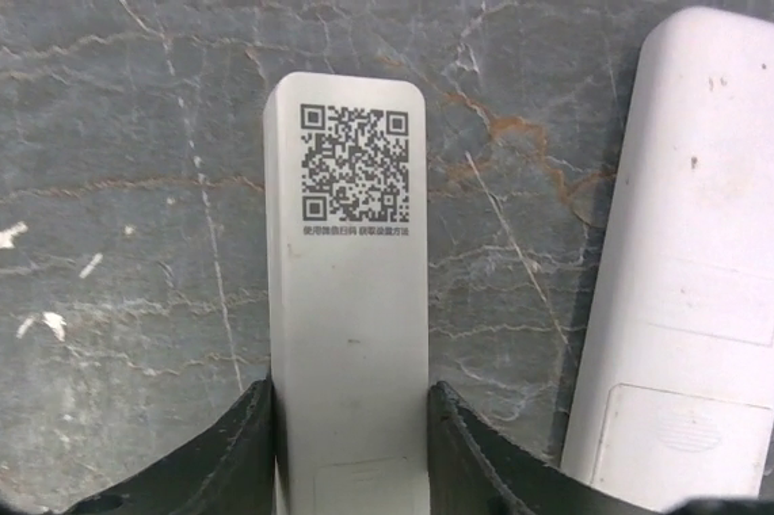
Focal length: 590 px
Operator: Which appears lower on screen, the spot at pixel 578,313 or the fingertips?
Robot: the fingertips
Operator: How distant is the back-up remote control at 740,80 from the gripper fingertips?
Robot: 12.7 cm
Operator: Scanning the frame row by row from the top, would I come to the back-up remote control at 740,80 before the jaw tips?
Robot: yes
